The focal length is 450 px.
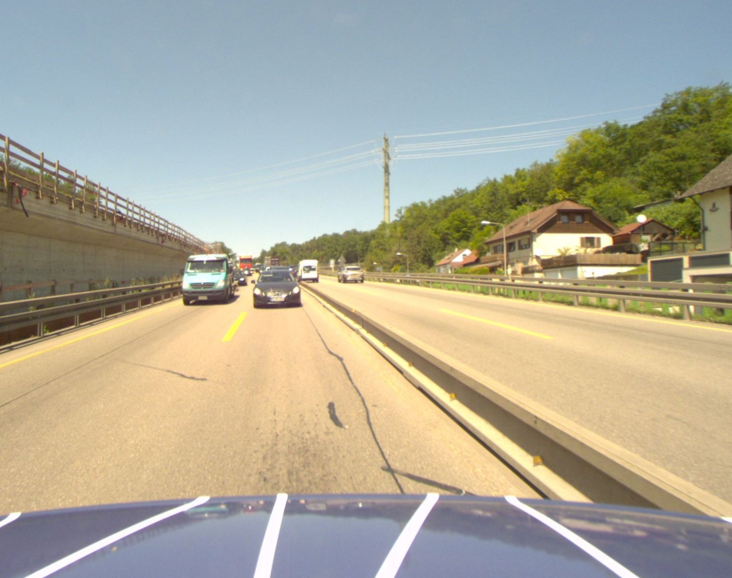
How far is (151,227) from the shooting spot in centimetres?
2871

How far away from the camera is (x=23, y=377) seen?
6.41 m

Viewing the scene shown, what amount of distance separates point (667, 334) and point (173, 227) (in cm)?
3437

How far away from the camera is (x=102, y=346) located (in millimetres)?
9027

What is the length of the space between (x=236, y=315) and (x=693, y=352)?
38.6ft

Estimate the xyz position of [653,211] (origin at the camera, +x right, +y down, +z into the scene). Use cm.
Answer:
(3246, -931, 5960)

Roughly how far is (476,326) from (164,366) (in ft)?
26.4

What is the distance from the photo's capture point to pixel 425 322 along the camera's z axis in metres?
13.2

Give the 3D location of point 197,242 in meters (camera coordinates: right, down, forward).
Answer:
(-20.61, -5.55, 50.46)

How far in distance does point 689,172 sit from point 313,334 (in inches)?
3370

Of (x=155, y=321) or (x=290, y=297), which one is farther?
(x=290, y=297)

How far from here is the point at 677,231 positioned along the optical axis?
5362cm

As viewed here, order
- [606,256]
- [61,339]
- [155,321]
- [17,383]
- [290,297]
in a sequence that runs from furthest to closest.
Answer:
[606,256] > [290,297] > [155,321] > [61,339] > [17,383]

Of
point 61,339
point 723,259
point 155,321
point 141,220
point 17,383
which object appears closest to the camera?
point 17,383

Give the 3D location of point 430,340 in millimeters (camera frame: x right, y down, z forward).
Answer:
(1252, 1107, 10309)

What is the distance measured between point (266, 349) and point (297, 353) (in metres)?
0.71

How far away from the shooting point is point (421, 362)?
5694mm

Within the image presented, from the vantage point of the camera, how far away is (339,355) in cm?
840

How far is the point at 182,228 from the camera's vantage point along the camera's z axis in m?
39.5

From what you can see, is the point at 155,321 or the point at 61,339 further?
the point at 155,321

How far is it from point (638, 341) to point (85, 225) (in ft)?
65.5

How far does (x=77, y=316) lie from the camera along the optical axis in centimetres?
1086

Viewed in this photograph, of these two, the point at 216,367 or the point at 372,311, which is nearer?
the point at 216,367
